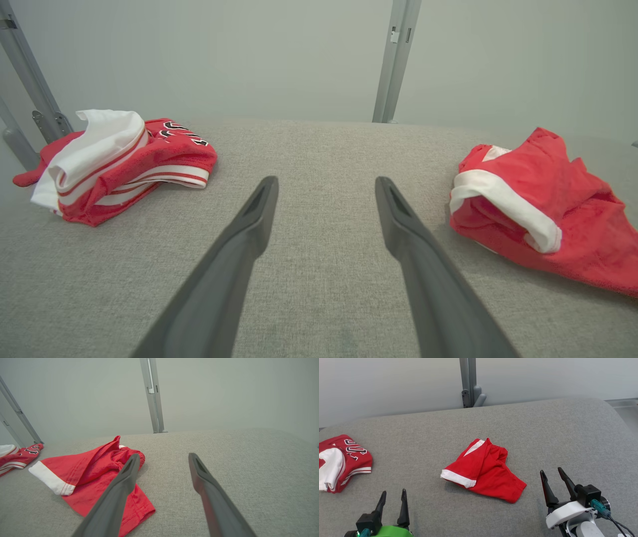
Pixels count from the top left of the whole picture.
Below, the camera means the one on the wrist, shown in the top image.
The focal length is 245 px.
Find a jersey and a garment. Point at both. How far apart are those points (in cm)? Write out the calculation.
Jersey: pixel (119, 160), depth: about 20.7 cm
Garment: pixel (543, 209), depth: about 17.3 cm
Offset in the image plane: about 34.0 cm
Depth offset = 20.7 - 17.3 = 3.4 cm
Total distance = sqrt(offset in the image plane^2 + depth offset^2) = sqrt(34.0^2 + 3.4^2) = 34.2 cm
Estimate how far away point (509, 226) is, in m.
0.182
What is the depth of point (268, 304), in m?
0.163
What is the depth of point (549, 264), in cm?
17.5
